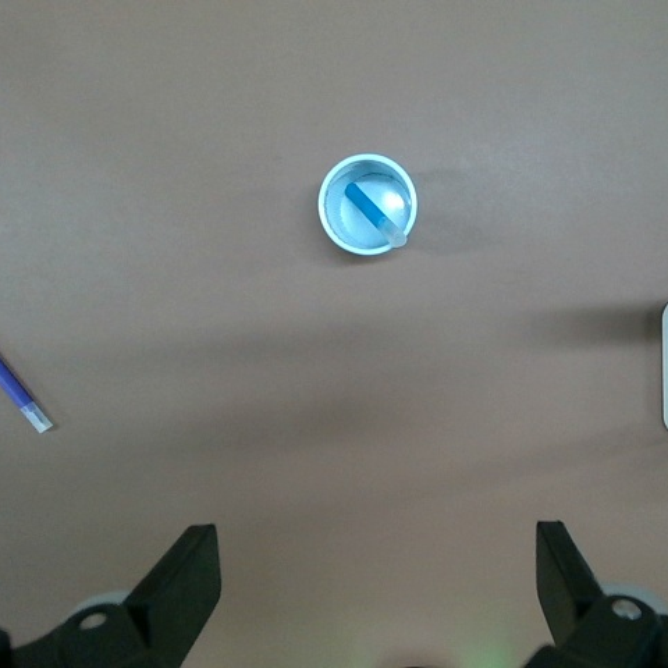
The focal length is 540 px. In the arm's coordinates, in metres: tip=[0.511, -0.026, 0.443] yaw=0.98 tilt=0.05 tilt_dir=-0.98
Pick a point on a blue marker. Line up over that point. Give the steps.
Blue marker: at (373, 208)
Going straight down, the gripper lands at: (408, 324)
Gap right in the image ~ -0.031 m
Gap up in the image ~ 0.124 m
Image right, in the arm's axes = (cos(yaw), sin(yaw)) = (cos(0.98), sin(0.98)) = (0.557, 0.830)
Image up, in the arm's axes = (-sin(yaw), cos(yaw)) = (-0.830, 0.557)
Move = gap right * image right + gap up * image up = -0.031 * (0.557, 0.830) + 0.124 * (-0.830, 0.557) = (-0.120, 0.043) m
Target = tip + move = (0.511, -0.026) + (-0.120, 0.043) = (0.391, 0.017) m
Distance to move = sqrt((-0.120)**2 + 0.043**2) = 0.127 m
Lined up before the move (within 0.02 m)? 0.127 >= 0.02, so no
